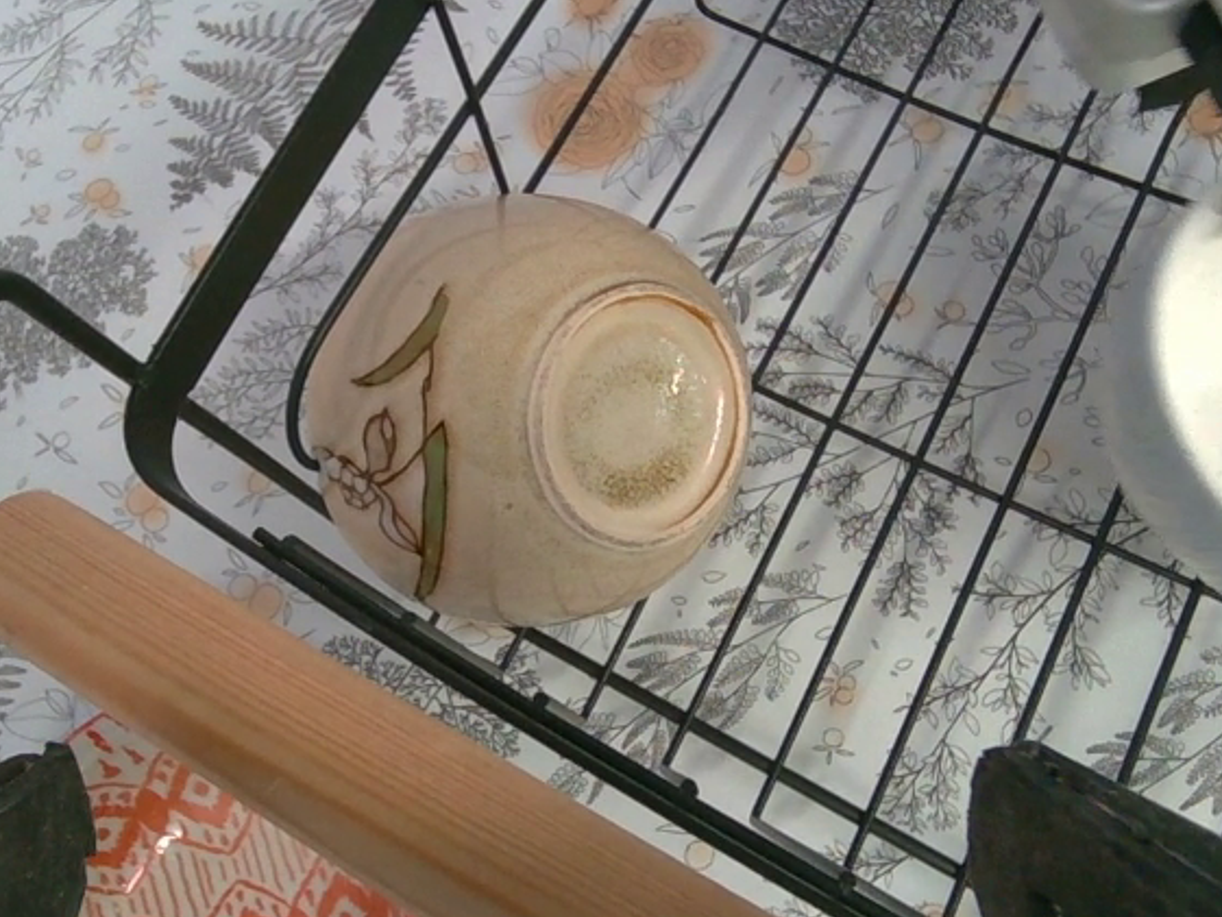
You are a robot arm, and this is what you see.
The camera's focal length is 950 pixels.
[request] will need to grip the beige bowl at [530, 419], how wide is it
[reply] 10.5 cm
[request] Quick check: how far is the orange patterned bowl at [214, 898] from the beige bowl at [530, 419]?
[reply] 18.2 cm
[request] Distance of the orange patterned bowl at [214, 898] from the lens?
[reply] 27.7 cm
